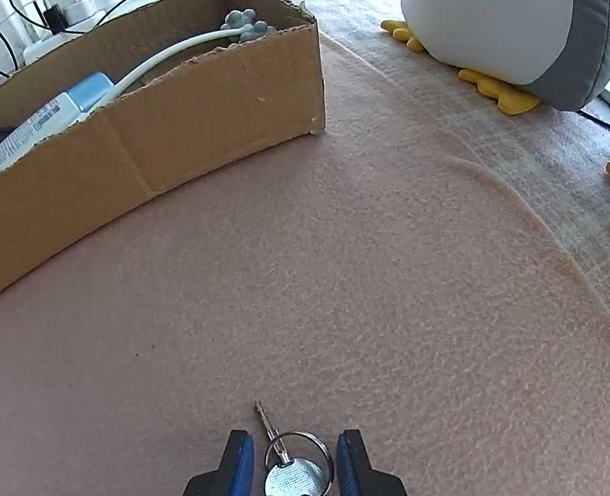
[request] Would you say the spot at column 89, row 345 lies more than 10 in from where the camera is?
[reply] nope
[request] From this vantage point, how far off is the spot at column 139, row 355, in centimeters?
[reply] 14.6 cm
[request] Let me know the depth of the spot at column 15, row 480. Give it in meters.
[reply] 0.115 m
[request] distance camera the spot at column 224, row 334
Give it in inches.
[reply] 5.8 in
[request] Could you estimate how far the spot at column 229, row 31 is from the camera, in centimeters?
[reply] 20.0 cm
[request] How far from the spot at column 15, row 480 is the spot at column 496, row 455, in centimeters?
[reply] 19.6 cm
